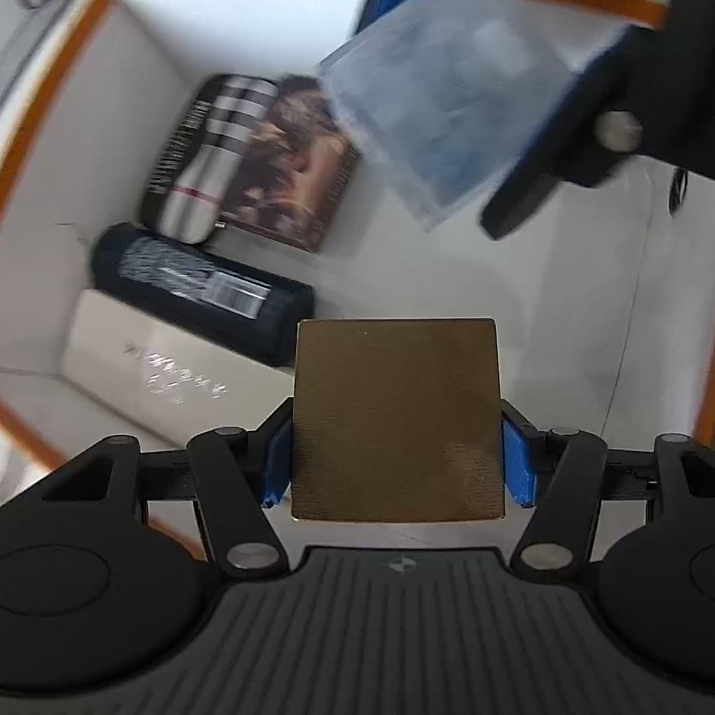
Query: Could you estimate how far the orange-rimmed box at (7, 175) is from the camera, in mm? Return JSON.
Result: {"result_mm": 175}
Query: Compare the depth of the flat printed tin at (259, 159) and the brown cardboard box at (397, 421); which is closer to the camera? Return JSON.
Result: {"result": "brown cardboard box"}
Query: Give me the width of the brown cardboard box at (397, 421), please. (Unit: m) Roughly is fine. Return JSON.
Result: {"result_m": 0.05}
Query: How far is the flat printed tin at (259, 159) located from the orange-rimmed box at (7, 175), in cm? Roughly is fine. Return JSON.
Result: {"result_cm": 13}
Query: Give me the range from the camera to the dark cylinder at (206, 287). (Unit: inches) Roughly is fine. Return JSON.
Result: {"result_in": 9}
